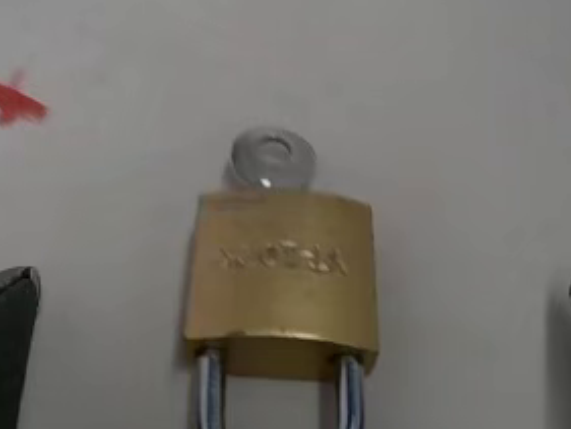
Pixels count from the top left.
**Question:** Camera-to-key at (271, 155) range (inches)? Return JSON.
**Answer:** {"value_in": 4.6}

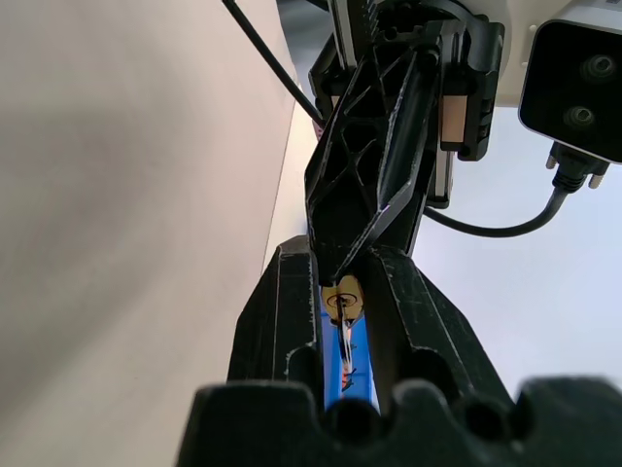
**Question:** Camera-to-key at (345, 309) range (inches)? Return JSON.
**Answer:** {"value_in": 3.4}

